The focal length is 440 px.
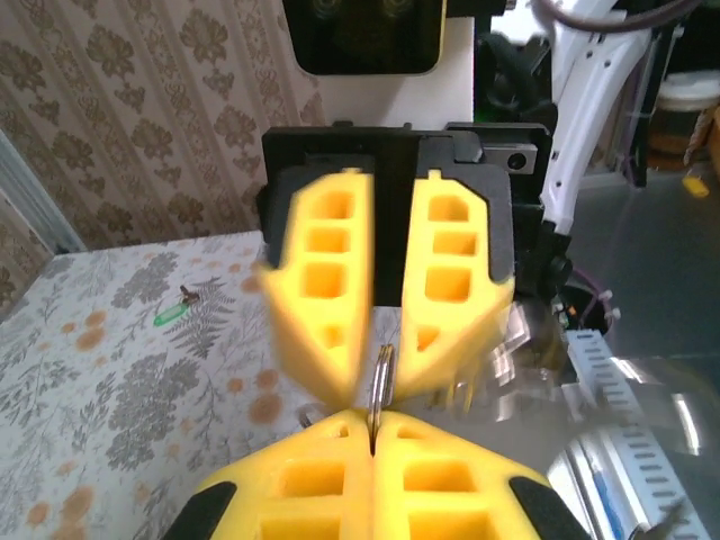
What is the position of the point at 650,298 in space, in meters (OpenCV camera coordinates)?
(0.349, 0.034, 0.529)

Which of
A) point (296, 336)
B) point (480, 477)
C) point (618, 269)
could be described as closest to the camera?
point (480, 477)

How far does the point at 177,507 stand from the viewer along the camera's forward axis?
16.57 inches

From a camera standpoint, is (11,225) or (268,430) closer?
(268,430)

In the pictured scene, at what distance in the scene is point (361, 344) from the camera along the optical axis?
9.6cm

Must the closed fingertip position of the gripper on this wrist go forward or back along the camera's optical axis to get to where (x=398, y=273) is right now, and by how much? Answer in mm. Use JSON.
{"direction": "forward", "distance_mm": 67}

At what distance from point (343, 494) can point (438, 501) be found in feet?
0.043

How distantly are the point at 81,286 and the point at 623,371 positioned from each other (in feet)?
2.564

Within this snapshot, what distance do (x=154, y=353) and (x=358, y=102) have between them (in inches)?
21.05

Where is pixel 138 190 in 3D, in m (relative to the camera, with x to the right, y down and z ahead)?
(-0.400, -0.142, 0.775)

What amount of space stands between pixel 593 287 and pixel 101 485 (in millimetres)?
599

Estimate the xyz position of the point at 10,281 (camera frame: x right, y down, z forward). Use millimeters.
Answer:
(-597, 19, 732)

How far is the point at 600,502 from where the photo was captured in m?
0.375

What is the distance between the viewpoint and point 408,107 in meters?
0.148

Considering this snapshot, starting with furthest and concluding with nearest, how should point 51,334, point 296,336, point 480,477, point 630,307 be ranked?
1. point 51,334
2. point 630,307
3. point 296,336
4. point 480,477

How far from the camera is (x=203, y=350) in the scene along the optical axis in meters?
0.568

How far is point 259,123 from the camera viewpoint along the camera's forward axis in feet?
2.273

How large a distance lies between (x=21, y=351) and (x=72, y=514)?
11.61 inches

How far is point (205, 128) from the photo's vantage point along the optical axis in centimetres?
69.8

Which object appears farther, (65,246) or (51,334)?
(65,246)

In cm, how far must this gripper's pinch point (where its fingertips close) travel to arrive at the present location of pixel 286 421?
41.1

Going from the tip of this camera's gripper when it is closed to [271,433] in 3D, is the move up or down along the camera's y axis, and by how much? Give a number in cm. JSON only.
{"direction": "down", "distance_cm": 14.0}

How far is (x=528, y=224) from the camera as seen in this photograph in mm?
151

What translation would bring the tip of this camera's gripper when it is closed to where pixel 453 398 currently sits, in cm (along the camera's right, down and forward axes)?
(2.0, -0.3, 1.4)

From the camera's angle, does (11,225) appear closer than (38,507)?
No

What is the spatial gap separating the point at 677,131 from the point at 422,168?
73.3 cm

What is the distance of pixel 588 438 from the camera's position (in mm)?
417
